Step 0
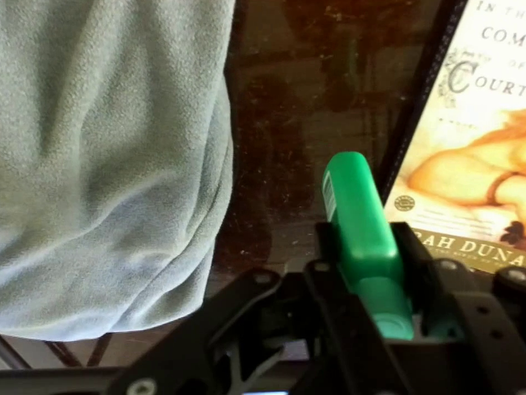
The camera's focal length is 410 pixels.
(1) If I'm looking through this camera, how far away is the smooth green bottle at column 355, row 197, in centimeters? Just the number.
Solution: 16
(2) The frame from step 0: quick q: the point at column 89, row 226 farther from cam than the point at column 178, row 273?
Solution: nope
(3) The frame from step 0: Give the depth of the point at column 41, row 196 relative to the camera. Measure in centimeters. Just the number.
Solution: 22
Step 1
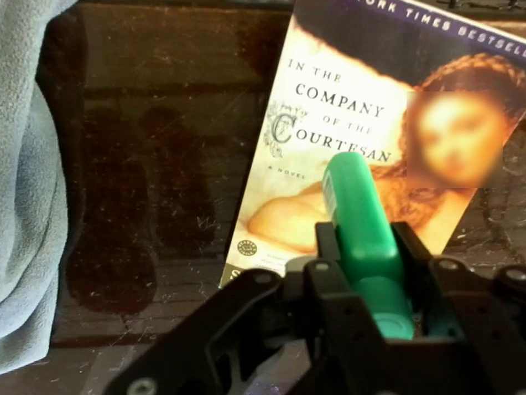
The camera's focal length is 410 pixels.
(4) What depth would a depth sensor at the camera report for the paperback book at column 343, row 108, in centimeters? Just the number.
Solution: 21
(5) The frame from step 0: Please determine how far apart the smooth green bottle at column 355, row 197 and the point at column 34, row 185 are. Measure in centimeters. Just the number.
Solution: 16
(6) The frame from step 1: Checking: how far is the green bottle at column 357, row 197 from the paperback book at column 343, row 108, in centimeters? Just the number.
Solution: 6
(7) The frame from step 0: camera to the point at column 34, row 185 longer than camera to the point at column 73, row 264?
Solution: nope
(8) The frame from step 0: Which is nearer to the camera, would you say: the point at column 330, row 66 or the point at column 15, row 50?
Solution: point at column 15, row 50
